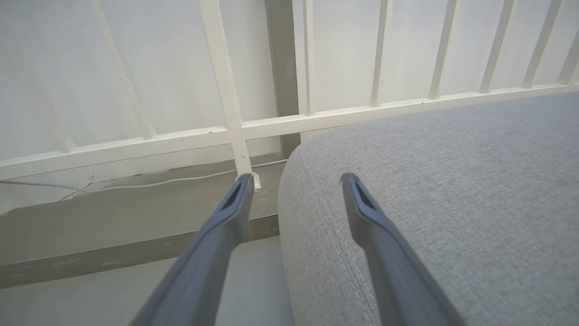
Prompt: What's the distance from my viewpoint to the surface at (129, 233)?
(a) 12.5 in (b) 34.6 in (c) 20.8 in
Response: c

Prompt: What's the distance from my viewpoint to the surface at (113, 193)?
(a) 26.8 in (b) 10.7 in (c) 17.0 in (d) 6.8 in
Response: a

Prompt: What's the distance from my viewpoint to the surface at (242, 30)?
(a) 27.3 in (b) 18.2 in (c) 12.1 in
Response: a

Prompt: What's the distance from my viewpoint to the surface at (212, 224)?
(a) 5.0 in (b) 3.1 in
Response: b

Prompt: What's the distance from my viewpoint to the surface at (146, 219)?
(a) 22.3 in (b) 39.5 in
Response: a

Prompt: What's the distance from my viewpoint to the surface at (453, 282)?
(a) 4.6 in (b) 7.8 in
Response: a

